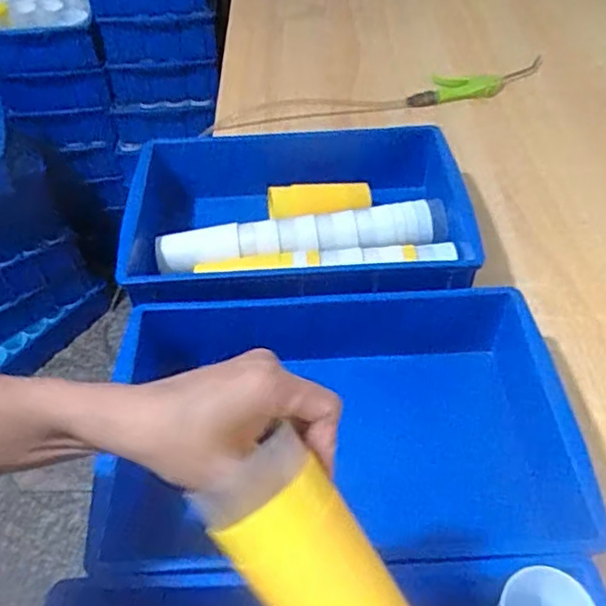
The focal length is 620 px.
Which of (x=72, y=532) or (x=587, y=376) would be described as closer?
(x=587, y=376)

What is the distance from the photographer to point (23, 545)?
135.6 centimetres

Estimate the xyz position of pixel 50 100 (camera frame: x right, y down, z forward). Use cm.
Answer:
(-68.1, -54.6, 167.2)

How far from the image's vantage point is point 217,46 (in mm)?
1476

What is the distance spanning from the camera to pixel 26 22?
155.8cm

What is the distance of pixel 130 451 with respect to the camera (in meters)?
0.31

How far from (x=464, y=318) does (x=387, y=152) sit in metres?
0.31

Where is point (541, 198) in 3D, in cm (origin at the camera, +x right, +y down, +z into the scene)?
(34.3, -15.0, 89.2)

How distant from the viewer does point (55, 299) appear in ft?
5.43

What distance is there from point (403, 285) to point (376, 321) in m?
0.05

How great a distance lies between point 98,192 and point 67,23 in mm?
435

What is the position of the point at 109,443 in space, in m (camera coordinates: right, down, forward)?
(-0.096, 0.070, 0.310)

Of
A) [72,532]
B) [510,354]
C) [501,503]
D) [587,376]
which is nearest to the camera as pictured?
[501,503]

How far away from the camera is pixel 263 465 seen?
0.964 feet

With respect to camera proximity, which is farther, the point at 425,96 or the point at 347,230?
the point at 425,96

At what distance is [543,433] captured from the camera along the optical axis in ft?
1.79

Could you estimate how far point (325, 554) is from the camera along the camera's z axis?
298 millimetres

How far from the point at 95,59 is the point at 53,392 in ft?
4.83

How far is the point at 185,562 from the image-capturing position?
0.46m

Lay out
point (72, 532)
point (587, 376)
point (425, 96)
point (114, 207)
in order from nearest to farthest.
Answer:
point (587, 376)
point (425, 96)
point (72, 532)
point (114, 207)

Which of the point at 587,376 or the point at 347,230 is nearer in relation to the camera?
the point at 587,376

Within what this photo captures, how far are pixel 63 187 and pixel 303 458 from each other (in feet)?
5.46

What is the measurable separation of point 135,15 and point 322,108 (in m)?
0.74
